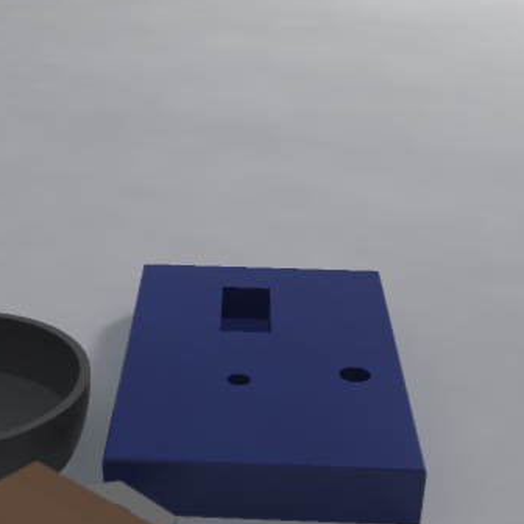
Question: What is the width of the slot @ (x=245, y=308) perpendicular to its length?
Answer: About 0.5 in.

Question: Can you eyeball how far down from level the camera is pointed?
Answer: About 23 degrees.

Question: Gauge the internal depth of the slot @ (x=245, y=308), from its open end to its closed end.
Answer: About 0.3 in.

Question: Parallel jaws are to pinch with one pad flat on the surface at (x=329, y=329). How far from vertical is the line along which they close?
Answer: About 0 degrees.

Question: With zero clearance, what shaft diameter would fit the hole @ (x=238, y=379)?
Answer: About 0.2 in.

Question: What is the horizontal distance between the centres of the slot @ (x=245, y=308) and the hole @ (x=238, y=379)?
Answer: About 1.4 in.

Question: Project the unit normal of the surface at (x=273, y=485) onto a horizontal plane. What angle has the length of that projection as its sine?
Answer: About 90 degrees.

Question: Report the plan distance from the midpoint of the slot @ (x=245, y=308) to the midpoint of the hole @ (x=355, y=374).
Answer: About 1.5 in.

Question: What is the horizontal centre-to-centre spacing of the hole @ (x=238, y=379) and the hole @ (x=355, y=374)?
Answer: About 1.0 in.

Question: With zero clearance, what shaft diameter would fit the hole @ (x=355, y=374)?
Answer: About 0.3 in.

